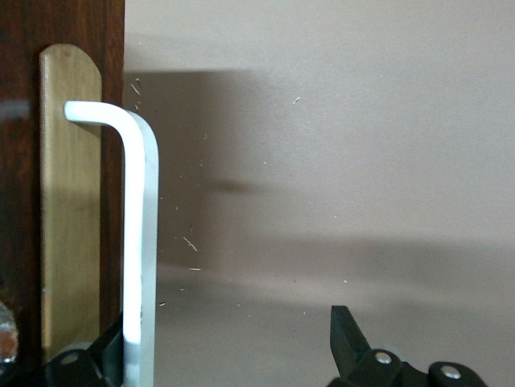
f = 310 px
**Where does the handle near column 138, row 242 sit relative to the end effector, in its frame, along all three axes, in mm? Leave out the unit. Positive means right and up and forward.**
[-32, +51, -53]

